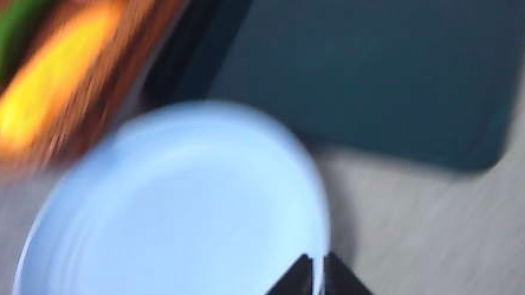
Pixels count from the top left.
### In this wrist-camera shot, is the corn to the right or the left of the plate @ (173, 228)?
Left.

### where is the tray @ (396, 64) relative to the plate @ (173, 228) in camera left/right, up/down, forward/back terms?
Right by 150mm / up by 110mm / forward by 20mm.

### Image-space vertical direction needed to move the plate @ (173, 228) onto the corn: up or down?
Up.

